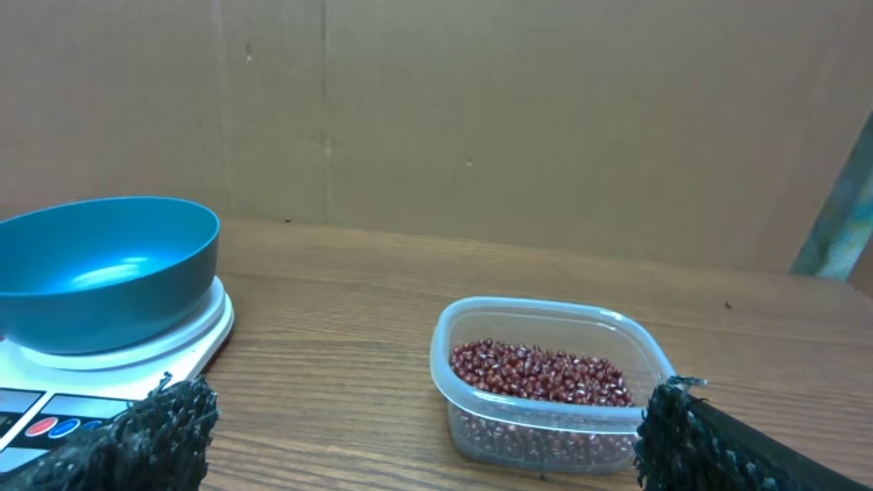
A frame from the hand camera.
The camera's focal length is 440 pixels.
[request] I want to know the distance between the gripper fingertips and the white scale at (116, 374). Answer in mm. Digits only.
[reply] 319
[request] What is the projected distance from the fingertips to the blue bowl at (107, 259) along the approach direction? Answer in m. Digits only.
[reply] 0.281
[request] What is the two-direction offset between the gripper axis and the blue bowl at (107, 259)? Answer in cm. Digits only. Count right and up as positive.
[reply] -29.6, -10.7
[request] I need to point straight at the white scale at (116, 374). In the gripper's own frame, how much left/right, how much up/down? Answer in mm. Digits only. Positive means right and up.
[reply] -227, -144
